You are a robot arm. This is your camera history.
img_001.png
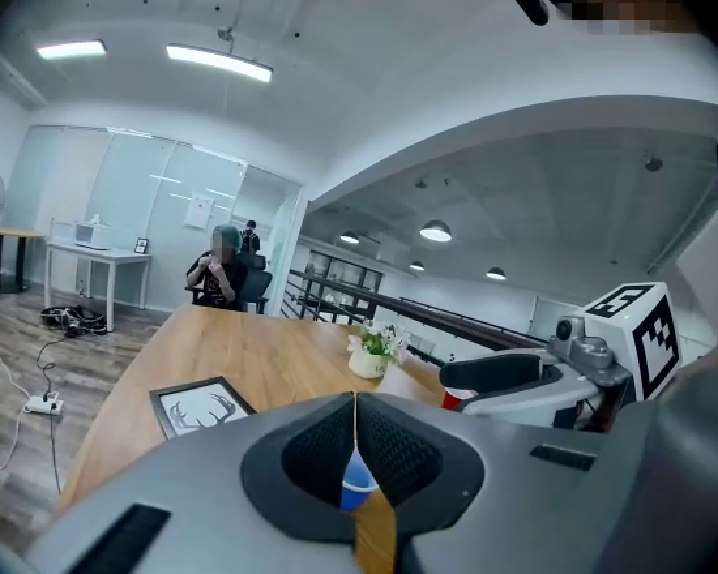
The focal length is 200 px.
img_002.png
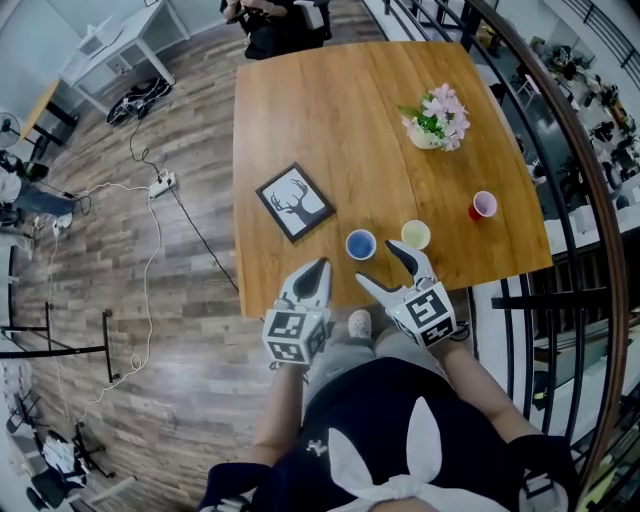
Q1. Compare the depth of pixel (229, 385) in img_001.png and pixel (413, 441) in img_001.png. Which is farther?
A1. pixel (229, 385) in img_001.png

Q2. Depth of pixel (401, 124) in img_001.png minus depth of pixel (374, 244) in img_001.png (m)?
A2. -4.54

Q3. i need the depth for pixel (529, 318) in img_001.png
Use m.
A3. 4.25

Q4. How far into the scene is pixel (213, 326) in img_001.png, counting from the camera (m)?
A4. 0.59

